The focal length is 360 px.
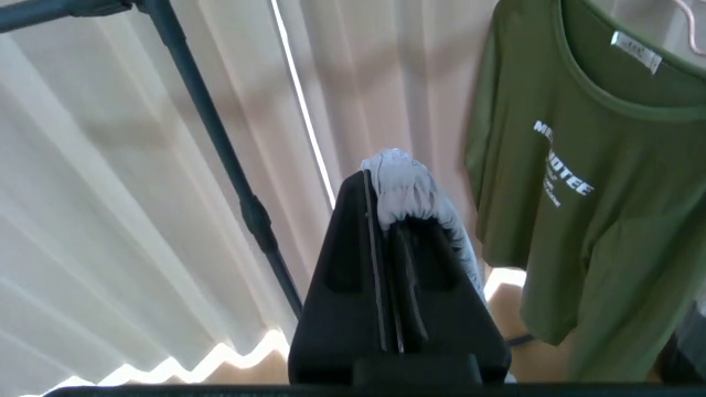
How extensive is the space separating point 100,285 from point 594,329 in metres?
0.954

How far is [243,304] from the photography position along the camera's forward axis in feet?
3.037

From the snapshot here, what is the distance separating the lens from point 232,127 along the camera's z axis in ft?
2.016

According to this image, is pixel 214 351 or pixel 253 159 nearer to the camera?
pixel 253 159

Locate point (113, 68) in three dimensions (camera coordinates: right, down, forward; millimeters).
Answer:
(-348, -189, 524)

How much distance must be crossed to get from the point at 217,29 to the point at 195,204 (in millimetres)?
336

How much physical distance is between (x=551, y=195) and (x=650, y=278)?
17.2 centimetres

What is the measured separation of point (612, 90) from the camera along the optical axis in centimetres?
36.6

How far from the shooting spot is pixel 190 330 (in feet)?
3.241

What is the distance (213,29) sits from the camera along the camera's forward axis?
51.2 centimetres

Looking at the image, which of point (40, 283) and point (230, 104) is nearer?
point (230, 104)

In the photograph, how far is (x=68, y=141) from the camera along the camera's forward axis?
0.595 meters

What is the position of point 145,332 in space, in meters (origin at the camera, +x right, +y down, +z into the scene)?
(-0.549, 0.366, 0.956)

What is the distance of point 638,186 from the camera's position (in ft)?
1.138

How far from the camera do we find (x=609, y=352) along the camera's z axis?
434 mm

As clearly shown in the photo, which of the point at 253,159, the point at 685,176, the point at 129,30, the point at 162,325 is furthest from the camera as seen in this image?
the point at 162,325

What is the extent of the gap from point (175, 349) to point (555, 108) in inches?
43.51

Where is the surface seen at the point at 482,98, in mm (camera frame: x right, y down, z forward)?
(243, -180, 648)

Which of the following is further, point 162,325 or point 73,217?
point 162,325

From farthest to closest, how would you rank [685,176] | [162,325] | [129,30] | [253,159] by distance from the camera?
[162,325], [253,159], [129,30], [685,176]

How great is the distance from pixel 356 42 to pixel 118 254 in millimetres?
666

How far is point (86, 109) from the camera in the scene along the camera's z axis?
22.13 inches

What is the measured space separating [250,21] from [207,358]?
1.004 m
